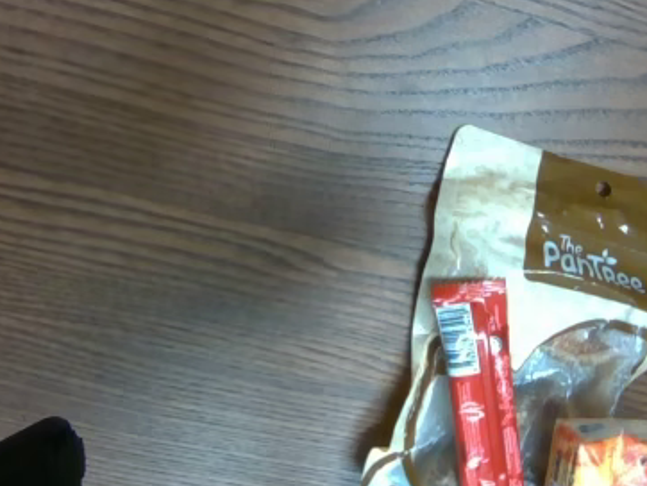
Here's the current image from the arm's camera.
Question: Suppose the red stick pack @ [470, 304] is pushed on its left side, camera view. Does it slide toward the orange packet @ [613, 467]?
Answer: yes

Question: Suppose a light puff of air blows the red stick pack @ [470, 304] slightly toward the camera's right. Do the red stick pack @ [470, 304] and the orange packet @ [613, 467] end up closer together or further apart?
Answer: closer together

